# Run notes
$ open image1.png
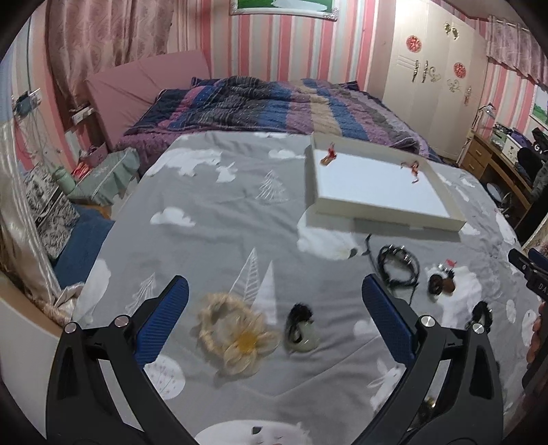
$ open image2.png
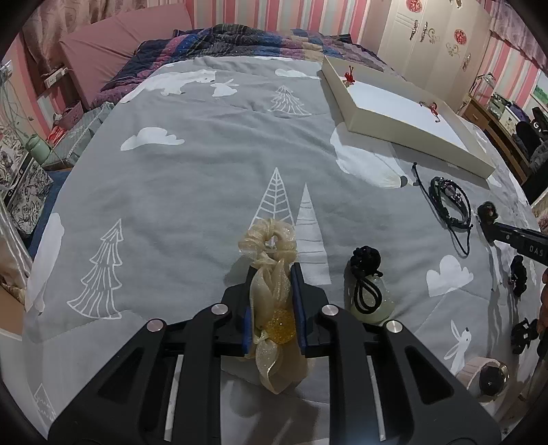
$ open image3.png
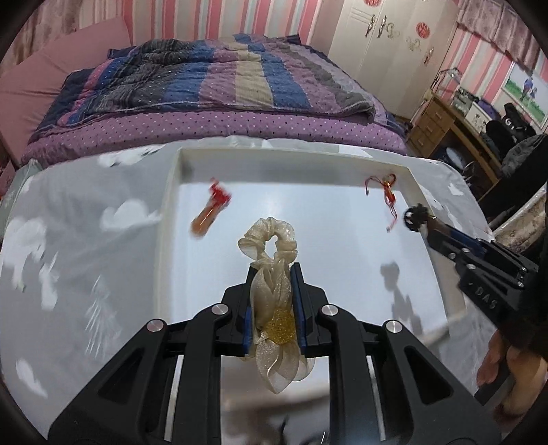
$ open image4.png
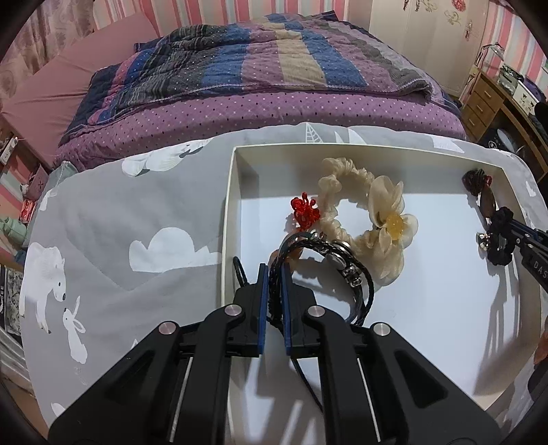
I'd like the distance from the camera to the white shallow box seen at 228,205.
12.3 cm.
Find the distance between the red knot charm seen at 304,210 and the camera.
13.8 cm.
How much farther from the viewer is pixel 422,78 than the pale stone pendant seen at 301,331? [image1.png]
139.1 cm.
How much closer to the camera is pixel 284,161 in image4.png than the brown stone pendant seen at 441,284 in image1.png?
6.9 cm.
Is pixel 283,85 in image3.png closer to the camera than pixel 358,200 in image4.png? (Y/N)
N.
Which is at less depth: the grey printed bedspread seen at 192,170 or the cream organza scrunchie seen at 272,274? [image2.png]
The cream organza scrunchie.
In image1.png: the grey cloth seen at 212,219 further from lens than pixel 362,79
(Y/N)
N.
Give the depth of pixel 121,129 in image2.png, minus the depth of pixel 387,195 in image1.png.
-17.9 cm.
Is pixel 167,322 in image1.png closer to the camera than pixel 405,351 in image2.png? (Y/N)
N.
